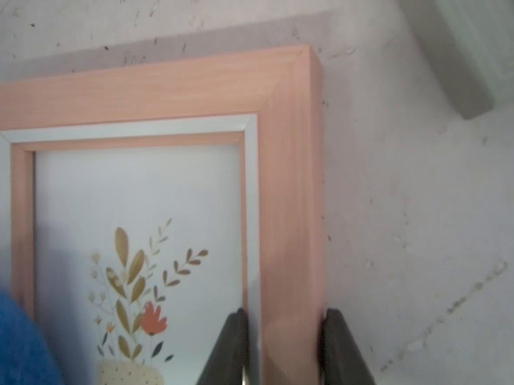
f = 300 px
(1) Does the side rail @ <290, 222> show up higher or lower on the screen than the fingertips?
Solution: higher
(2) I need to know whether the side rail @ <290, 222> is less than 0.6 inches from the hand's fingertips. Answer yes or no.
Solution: no
